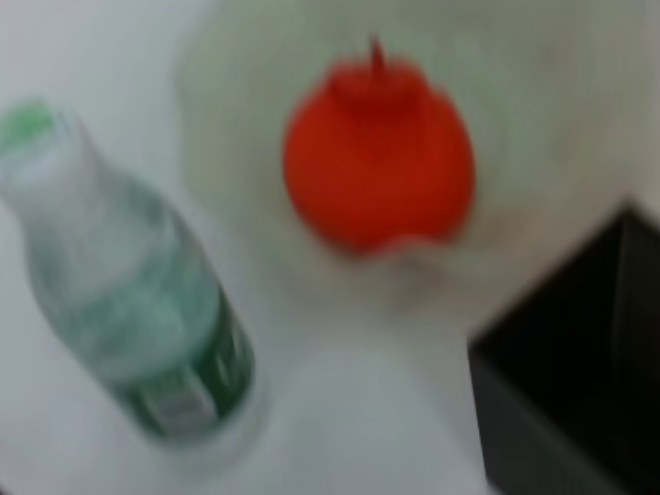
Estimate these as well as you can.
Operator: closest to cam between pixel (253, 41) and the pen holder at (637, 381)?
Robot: The pen holder at (637, 381).
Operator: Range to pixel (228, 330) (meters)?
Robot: Around 0.357 meters.
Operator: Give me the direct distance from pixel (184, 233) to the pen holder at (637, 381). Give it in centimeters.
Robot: Around 18.4 centimeters.
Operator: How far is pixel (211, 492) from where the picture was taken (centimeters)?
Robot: Around 40.3 centimeters.
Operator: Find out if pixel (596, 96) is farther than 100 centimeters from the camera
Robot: No.
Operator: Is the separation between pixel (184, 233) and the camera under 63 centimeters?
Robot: Yes.
